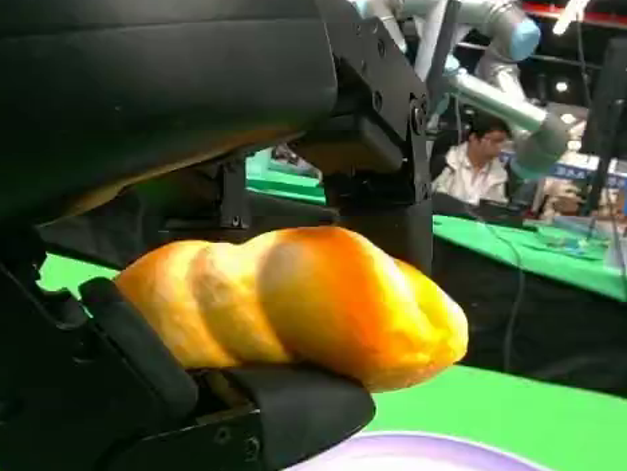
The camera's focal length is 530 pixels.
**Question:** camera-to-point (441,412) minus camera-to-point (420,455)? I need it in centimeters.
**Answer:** Point (441,412) is farther by 11 centimetres.

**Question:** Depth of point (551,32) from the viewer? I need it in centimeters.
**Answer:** Estimated at 525 centimetres.

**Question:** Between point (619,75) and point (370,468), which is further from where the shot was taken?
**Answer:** Point (619,75) is the farther one.

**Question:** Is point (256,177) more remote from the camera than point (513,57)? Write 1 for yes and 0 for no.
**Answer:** 0

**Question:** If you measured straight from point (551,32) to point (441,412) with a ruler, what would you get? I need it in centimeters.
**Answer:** approx 578 centimetres

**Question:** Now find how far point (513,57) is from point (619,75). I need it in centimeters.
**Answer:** Straight line: 74 centimetres.

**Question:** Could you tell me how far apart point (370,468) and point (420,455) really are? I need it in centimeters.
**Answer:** Around 4 centimetres, point to point.

